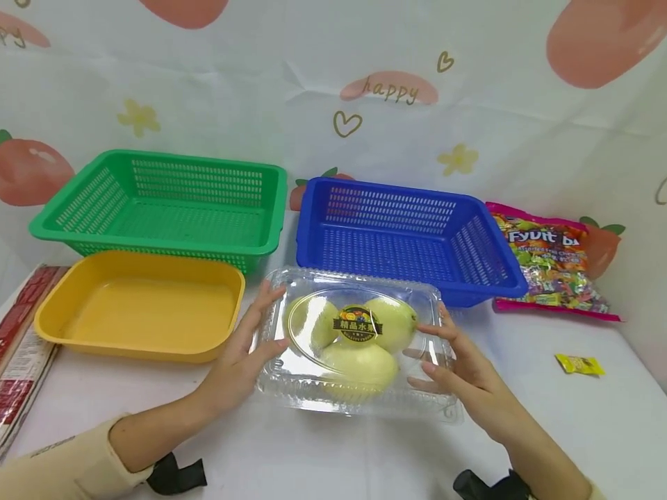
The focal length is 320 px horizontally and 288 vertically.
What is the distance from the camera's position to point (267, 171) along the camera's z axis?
61.8 centimetres

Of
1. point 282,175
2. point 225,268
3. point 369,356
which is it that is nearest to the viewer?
point 369,356

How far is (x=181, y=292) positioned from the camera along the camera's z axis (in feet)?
1.637

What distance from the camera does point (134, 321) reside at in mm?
450

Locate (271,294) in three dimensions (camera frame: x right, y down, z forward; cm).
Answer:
(-6.7, 5.3, 34.1)

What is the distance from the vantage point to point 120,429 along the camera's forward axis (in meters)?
0.270

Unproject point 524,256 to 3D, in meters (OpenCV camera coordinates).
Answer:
(0.346, 0.012, 0.617)

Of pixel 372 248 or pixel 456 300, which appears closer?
pixel 456 300

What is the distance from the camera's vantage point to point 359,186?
63.1 cm

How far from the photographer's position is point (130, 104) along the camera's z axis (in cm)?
53.8

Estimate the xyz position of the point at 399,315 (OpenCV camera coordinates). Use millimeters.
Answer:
(75, 83, 375)

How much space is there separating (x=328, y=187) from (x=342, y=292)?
323 mm

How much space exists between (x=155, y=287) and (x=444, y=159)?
22.73 inches

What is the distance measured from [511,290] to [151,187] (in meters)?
0.676

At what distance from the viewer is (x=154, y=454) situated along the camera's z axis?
0.920 feet

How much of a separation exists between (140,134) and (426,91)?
51.7 centimetres

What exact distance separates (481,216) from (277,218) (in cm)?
38.0

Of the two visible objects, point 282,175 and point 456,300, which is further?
point 282,175

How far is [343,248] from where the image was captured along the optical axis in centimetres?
63.8

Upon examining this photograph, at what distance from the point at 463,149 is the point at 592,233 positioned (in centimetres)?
33.3

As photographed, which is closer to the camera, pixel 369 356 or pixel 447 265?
pixel 369 356

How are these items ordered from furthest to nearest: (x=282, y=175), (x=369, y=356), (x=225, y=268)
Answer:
(x=282, y=175) > (x=225, y=268) > (x=369, y=356)

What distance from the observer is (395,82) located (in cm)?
52.2
